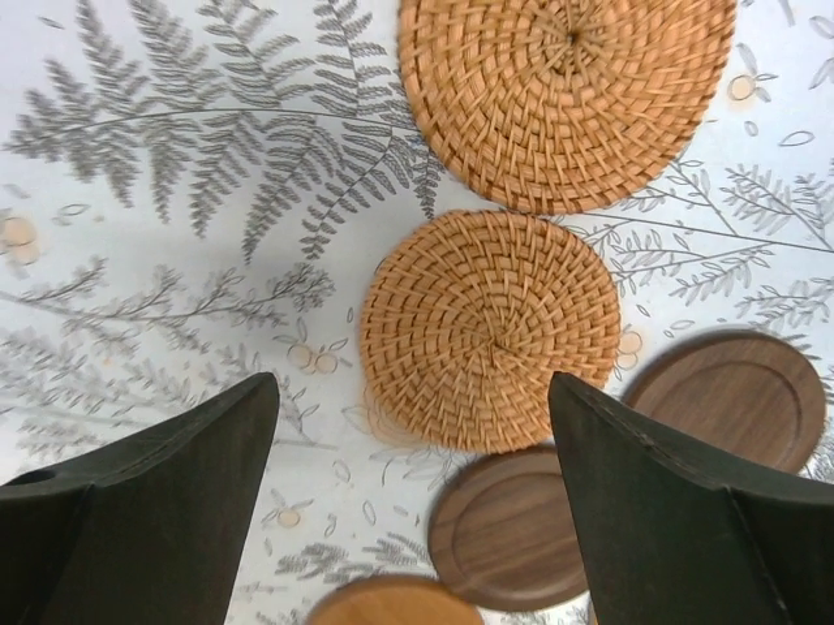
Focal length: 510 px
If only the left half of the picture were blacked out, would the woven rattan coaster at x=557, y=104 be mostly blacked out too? No
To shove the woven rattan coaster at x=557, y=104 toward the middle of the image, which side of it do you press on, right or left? Right
